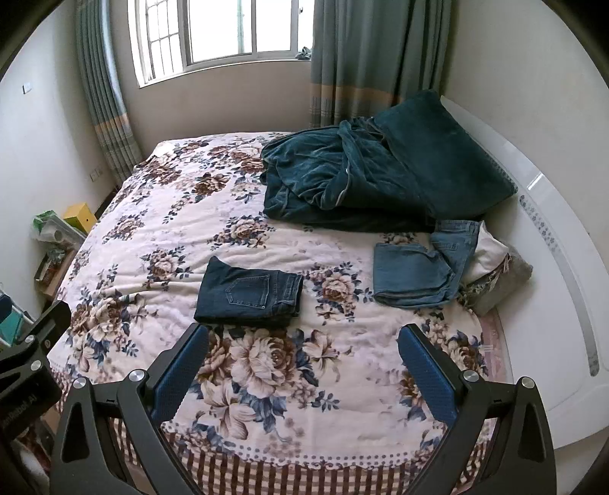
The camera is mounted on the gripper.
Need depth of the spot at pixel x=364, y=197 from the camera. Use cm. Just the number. 83.6
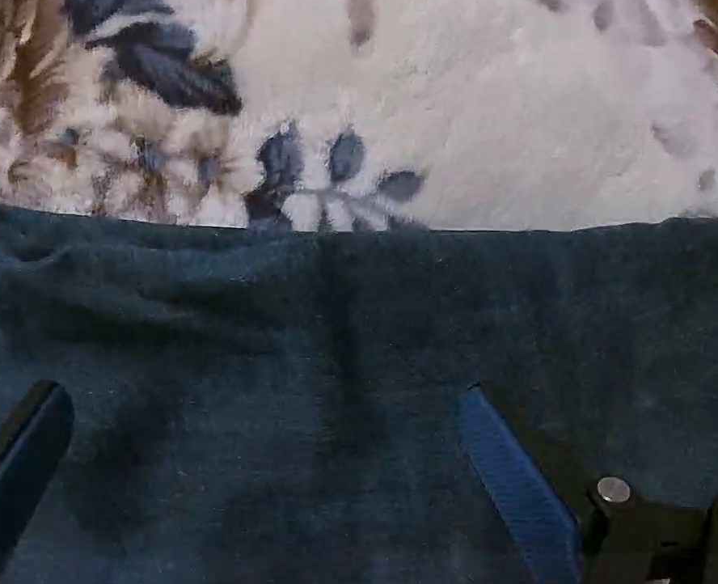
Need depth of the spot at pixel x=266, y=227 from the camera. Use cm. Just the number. 16.8
